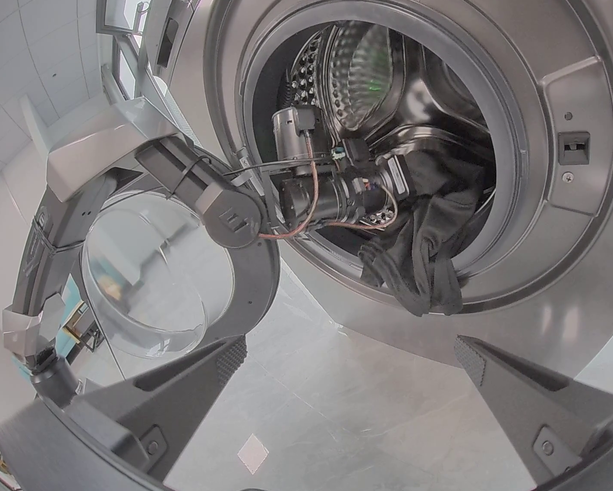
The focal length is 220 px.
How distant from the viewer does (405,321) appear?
14.37 inches

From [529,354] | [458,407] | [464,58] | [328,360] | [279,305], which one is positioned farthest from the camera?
[279,305]

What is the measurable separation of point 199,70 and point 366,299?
447 millimetres

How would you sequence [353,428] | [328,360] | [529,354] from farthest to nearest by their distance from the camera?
[328,360], [353,428], [529,354]

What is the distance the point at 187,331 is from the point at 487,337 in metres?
0.553

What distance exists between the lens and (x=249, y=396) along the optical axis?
2.081 ft

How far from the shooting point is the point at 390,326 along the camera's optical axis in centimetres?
41.9

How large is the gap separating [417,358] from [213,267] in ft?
1.569

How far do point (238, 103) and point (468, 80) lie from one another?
0.837 ft

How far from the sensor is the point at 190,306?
42.5cm

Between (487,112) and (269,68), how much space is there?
8.17 inches

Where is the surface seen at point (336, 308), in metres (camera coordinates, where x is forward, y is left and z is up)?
(0.543, -0.071, -0.156)

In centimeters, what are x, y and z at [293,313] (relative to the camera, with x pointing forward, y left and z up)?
(81.7, 4.9, -24.9)

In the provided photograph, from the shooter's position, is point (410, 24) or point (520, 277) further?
point (520, 277)

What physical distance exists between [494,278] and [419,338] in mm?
252

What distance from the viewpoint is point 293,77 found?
9.36 inches

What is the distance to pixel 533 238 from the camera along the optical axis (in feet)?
0.414

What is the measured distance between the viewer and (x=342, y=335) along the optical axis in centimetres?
63.4

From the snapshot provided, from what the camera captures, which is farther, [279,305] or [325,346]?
[279,305]

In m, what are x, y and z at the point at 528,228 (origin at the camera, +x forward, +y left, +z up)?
(0.126, -0.176, 0.010)

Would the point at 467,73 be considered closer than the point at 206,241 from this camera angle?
Yes

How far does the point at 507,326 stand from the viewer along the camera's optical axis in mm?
205

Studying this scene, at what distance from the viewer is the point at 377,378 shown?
48.0 centimetres
